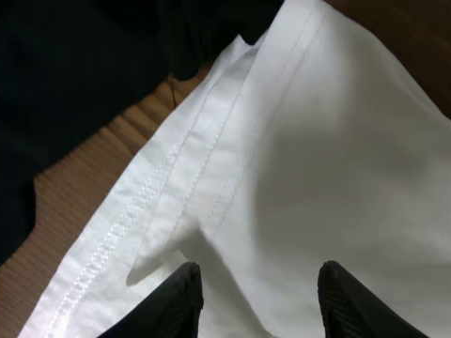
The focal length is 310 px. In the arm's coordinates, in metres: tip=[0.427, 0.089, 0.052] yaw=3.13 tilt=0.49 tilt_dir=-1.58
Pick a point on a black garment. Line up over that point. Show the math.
Black garment: pixel (65, 59)
Spot straight below the gripper: (258, 238)
Error right in the picture ≈ -0.091 m
Error up in the picture ≈ 0.086 m
Picture right, in the arm's axes = (cos(yaw), sin(yaw)) = (cos(3.13), sin(3.13)) = (-1.000, 0.012)
Picture up, in the arm's axes = (-sin(yaw), cos(yaw)) = (-0.012, -1.000)
Move = error right × picture right + error up × picture up = -0.091 × (-1.000, 0.012) + 0.086 × (-0.012, -1.000) = (0.090, -0.087) m
Target = tip + move = (0.427, 0.089) + (0.090, -0.087) = (0.517, 0.002) m
Distance to move = √(0.090² + (-0.087)²) = 0.125 m
Lined up to begin with (within 0.02 m)? 0.125 ≥ 0.02, so no
